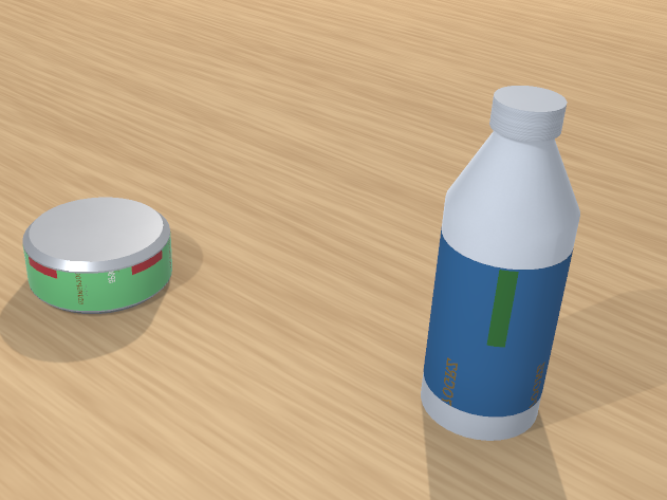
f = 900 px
**Estimate depth: the spot at pixel <489, 256>.**
Roughly 38.5 cm

**Guess how far the bottle seen at <501, 272> is from the lens.**
Roughly 38.7 cm

**If you stretched a string from the spot at pixel <537, 372> straight to the bottle seen at <501, 272>, how long would it be?**
Roughly 6.4 cm

**delta depth the spot at pixel <105, 201> vs the spot at pixel <537, 372>?**
Roughly 12.8 cm

**Between the can seen at <97, 255> and the spot at pixel <545, 12>, what's closest to the camera?**
The can seen at <97, 255>

**From the camera's point of view, which is nearer: the spot at pixel <185, 444> or the spot at pixel <295, 23>?**
The spot at pixel <185, 444>

